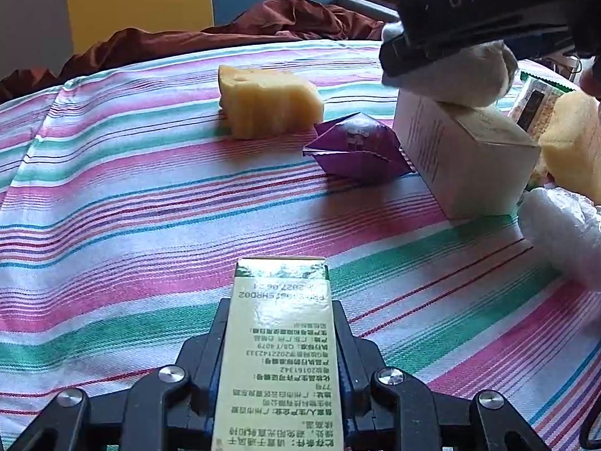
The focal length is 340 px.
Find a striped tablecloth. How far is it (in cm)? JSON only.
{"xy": [148, 211], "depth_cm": 16.6}
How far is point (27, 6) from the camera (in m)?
0.558
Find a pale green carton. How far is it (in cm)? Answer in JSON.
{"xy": [278, 378], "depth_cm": 7.8}
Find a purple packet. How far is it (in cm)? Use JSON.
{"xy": [358, 153], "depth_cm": 16.8}
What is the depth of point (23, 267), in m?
0.141
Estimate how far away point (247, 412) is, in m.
0.070
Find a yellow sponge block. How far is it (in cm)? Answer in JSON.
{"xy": [267, 101], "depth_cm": 20.6}
